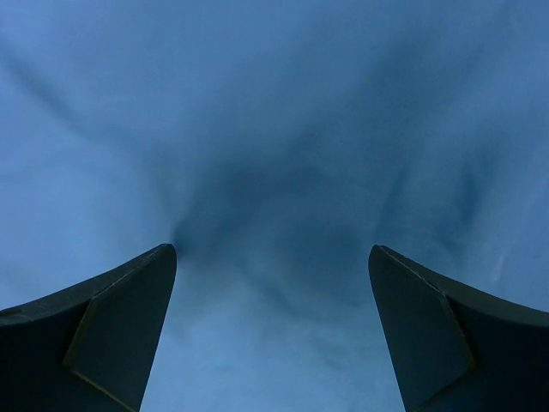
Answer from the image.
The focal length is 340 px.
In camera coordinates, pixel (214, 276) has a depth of 15.9 cm.
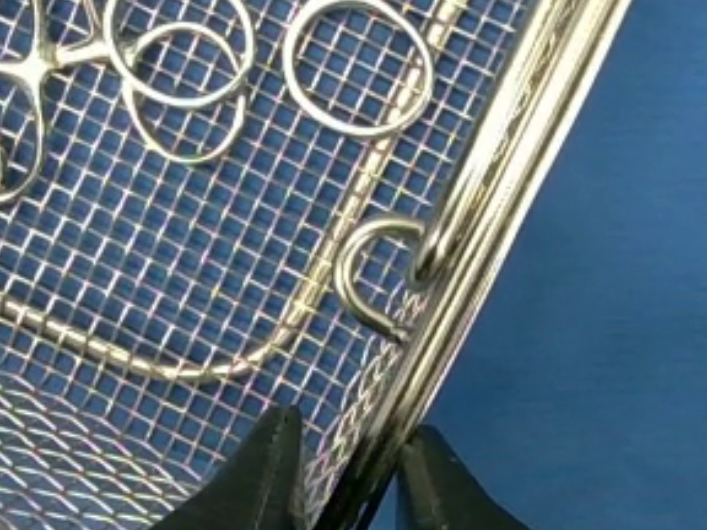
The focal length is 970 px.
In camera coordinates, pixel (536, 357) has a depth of 20.1 cm.
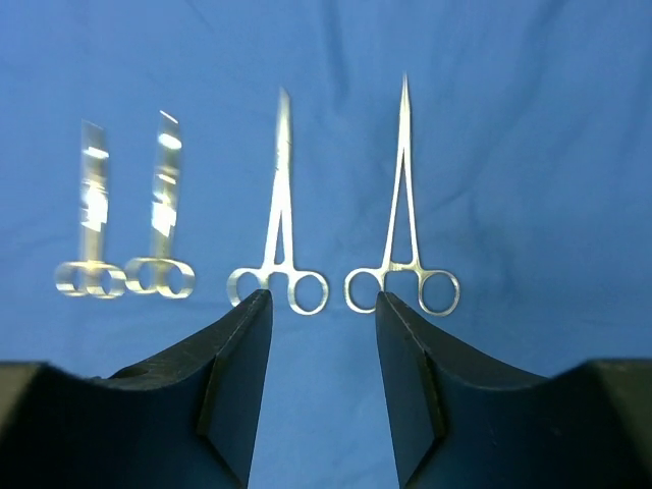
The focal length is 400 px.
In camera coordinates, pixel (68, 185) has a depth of 31.8 cm.
